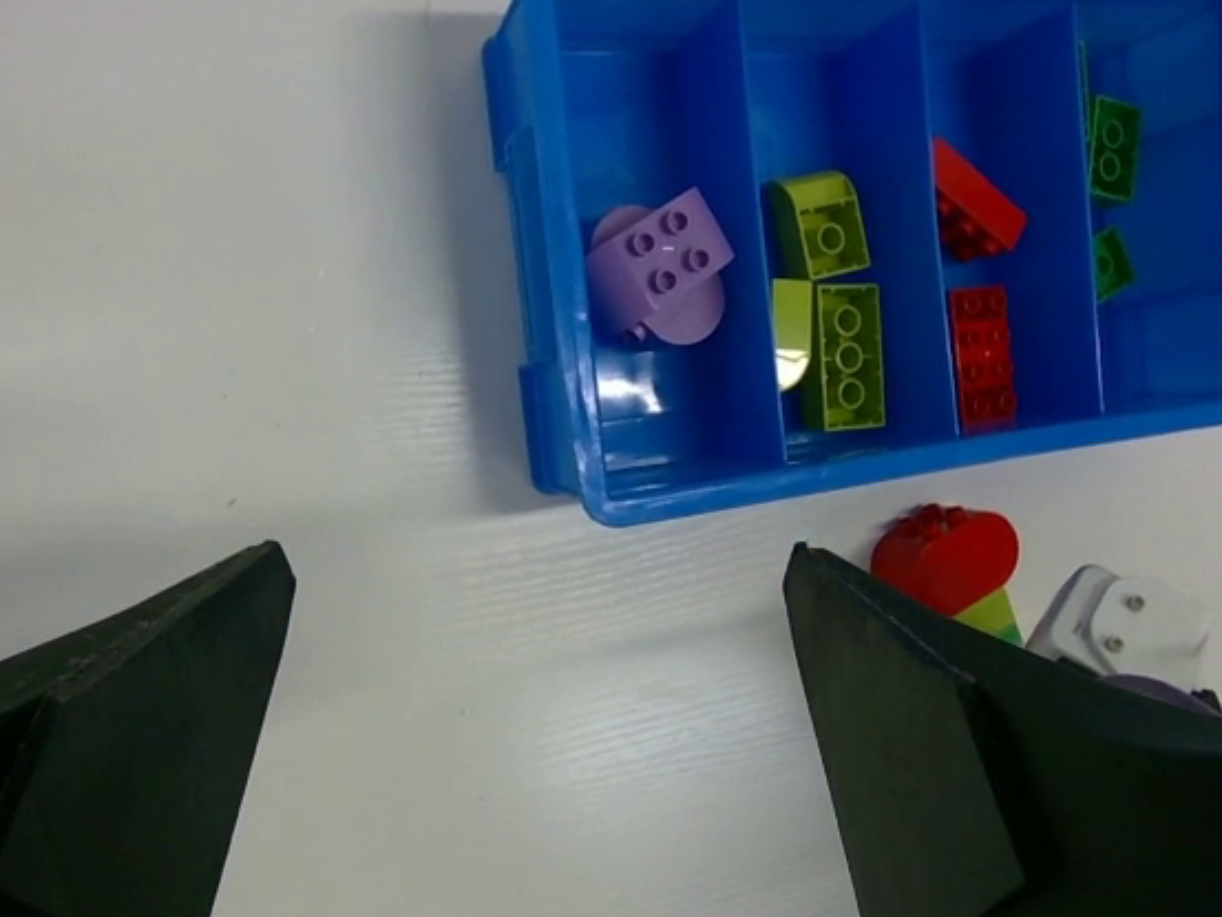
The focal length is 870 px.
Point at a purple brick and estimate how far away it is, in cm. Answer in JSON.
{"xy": [657, 266], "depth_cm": 32.2}
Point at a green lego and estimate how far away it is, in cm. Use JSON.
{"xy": [814, 206], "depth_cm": 37.2}
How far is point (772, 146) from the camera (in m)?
0.390
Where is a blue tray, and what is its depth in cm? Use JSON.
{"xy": [661, 62], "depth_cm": 37.1}
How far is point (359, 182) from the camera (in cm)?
33.9
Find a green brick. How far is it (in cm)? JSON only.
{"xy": [1112, 118], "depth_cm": 42.6}
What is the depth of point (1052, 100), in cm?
38.5
